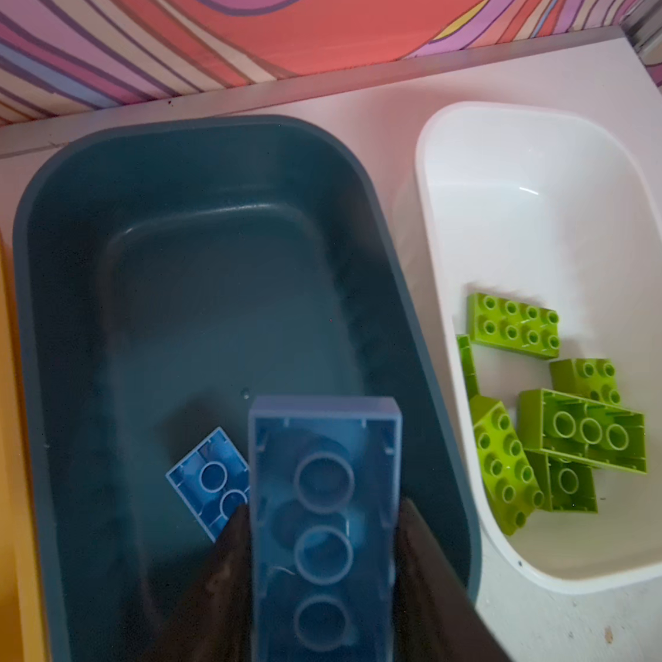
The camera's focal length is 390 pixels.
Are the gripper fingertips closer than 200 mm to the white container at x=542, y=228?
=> no
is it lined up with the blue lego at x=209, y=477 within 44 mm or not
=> no
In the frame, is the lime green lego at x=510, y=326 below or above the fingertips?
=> above
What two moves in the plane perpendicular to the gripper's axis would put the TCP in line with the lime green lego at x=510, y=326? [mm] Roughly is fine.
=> 130 mm to the right, 40 mm down
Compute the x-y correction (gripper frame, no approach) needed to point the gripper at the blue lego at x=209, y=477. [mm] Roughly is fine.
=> 50 mm to the left, 68 mm down
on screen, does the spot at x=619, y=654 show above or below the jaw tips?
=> below
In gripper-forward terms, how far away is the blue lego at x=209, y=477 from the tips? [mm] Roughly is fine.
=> 74 mm
